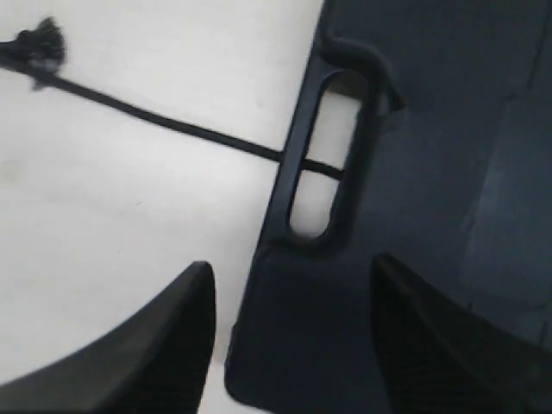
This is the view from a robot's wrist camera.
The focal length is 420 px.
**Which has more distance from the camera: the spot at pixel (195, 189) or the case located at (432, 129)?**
The spot at pixel (195, 189)

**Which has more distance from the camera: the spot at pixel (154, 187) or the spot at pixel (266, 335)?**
The spot at pixel (154, 187)

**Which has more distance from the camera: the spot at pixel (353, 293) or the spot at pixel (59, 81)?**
The spot at pixel (59, 81)

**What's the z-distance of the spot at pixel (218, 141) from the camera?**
27.8cm

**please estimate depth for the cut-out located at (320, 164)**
27.6cm

